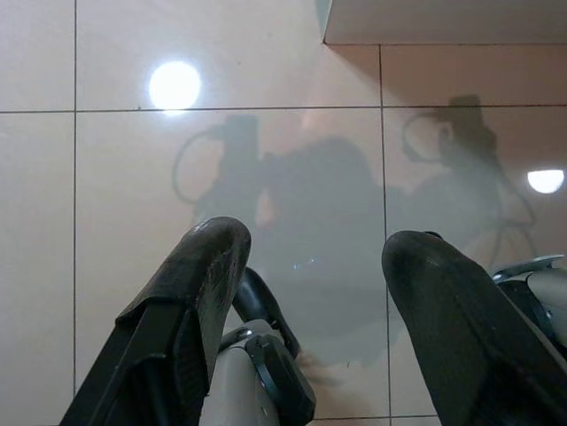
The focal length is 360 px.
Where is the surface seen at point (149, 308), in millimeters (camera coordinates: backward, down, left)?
(-64, 17, 25)

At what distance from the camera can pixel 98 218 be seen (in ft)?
2.13

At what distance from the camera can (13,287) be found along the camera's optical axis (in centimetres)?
63.6

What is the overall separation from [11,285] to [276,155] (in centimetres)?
53.0

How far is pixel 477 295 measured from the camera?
0.221 feet

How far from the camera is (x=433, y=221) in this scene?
0.68 metres

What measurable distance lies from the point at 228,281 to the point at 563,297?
39.0cm

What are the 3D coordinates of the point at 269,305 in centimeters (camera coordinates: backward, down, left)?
(-64.1, 16.2, 2.8)

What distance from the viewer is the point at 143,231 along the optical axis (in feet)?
2.15

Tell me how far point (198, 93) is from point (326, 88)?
23.4 cm

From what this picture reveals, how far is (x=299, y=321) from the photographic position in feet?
2.19

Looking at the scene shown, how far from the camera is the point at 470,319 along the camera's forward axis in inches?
2.52

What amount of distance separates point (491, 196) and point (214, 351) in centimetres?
72.4

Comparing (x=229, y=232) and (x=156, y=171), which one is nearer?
(x=229, y=232)

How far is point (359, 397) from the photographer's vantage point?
675mm

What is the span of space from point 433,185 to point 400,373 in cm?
36.1

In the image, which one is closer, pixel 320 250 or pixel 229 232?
pixel 229 232

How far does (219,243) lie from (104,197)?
2.107 feet

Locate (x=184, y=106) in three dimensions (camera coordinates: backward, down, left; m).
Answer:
(-0.647, -0.198, 0.184)

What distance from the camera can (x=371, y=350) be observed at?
673 mm

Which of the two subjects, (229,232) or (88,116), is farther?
(88,116)
